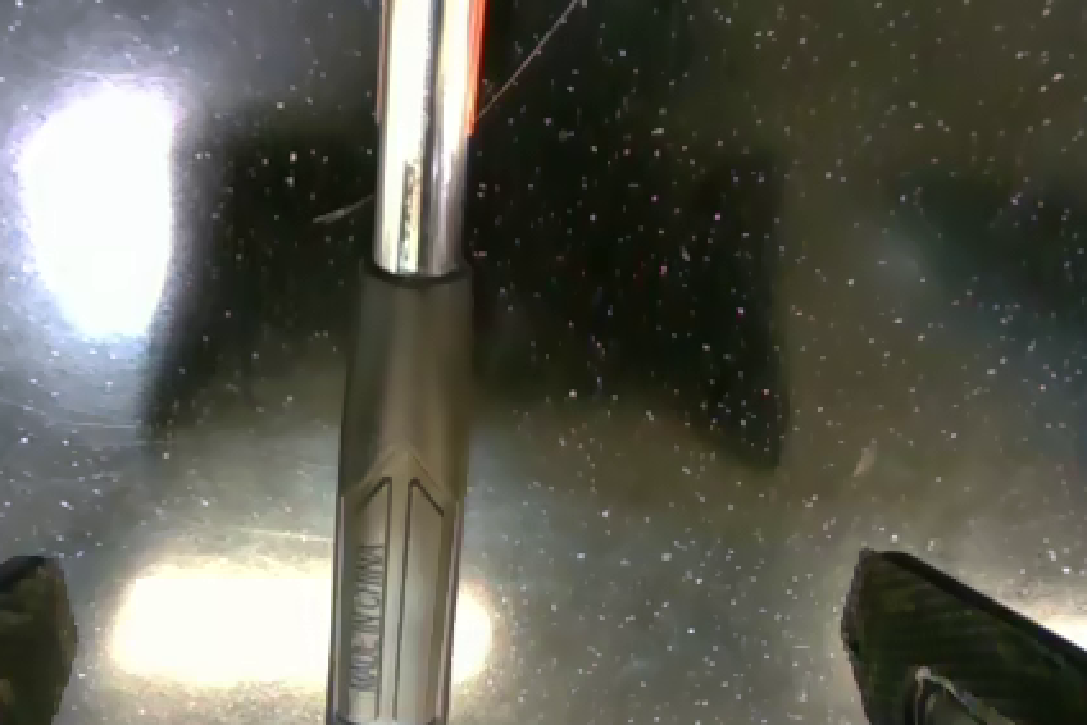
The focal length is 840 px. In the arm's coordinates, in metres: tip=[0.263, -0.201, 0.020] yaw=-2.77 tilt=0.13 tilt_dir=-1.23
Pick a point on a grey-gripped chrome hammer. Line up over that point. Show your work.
Grey-gripped chrome hammer: at (406, 485)
Where the gripper would land: (462, 543)
Error right in the picture ≈ -0.006 m
Error up in the picture ≈ 0.009 m
Picture right, in the arm's axes = (cos(yaw), sin(yaw)) = (cos(-2.77), sin(-2.77)) = (-0.932, -0.363)
Picture up, in the arm's axes = (-sin(yaw), cos(yaw)) = (0.363, -0.932)
Move = error right × picture right + error up × picture up = -0.006 × (-0.932, -0.363) + 0.009 × (0.363, -0.932) = (0.009, -0.006) m
Target = tip + move = (0.263, -0.201) + (0.009, -0.006) = (0.272, -0.207) m
Distance to move = √(0.009² + (-0.006)²) = 0.011 m
Already lined up (within 0.02 m)? 0.011 < 0.02, so yes
